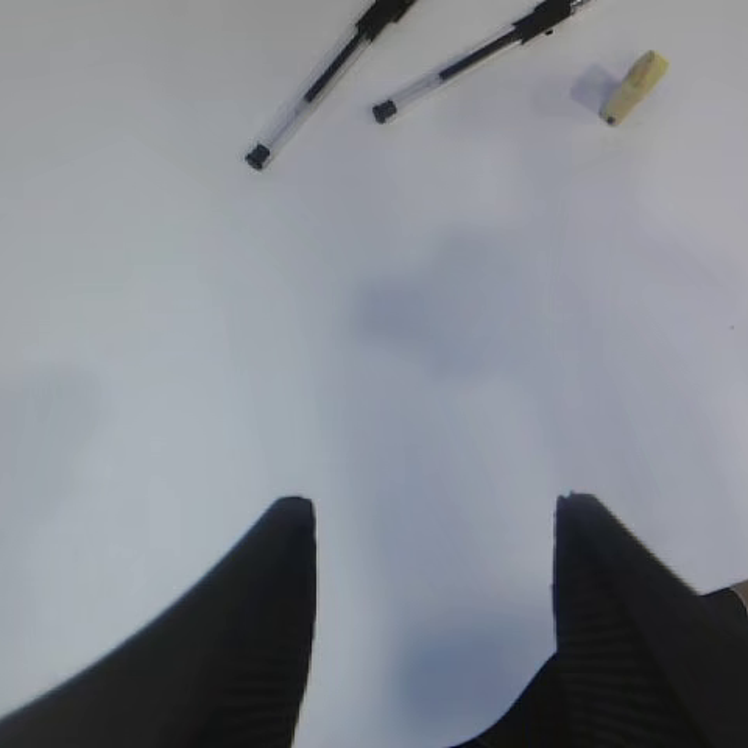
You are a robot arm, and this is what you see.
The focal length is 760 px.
I can touch the pens near [466, 64] with my fingertips by moving two centimetres right, seven centimetres up and twenty-nine centimetres forward.
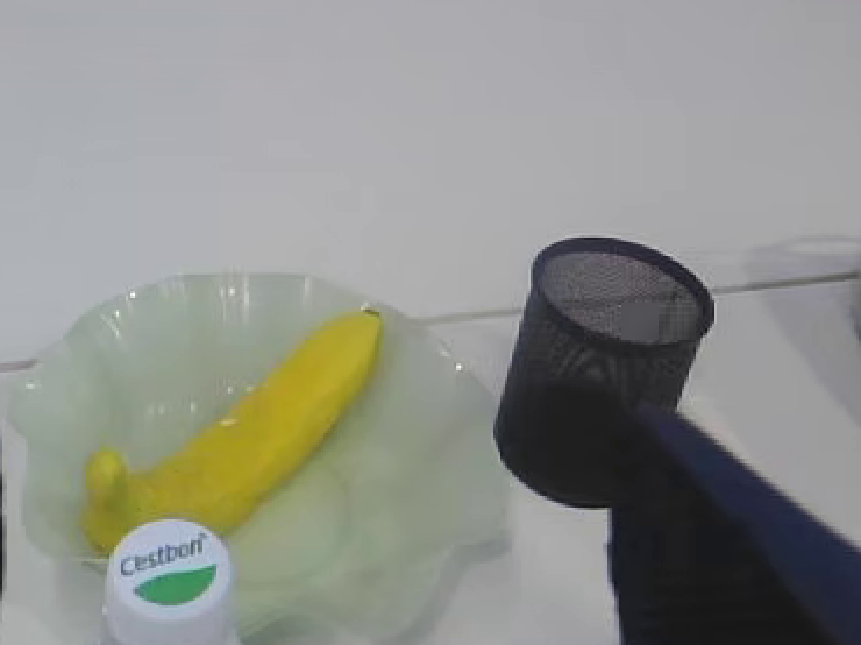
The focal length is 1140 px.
I can touch the bottle cap with my fingertips by moving three centimetres left, twelve centimetres down and fourteen centimetres forward.
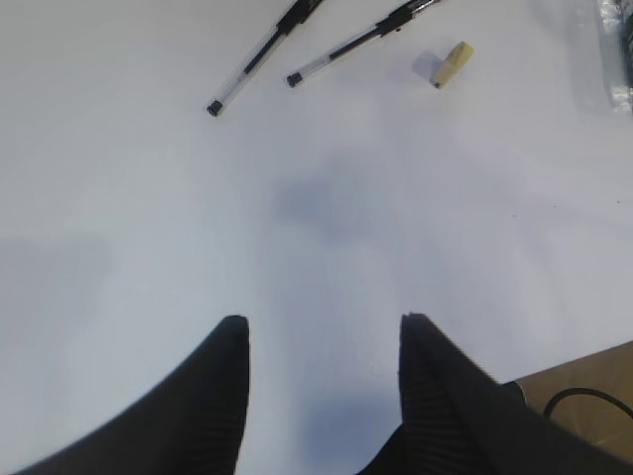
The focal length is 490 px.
I can touch the pens near [262, 54] with my fingertips by moving four centimetres left, six centimetres up and twenty-eight centimetres forward.
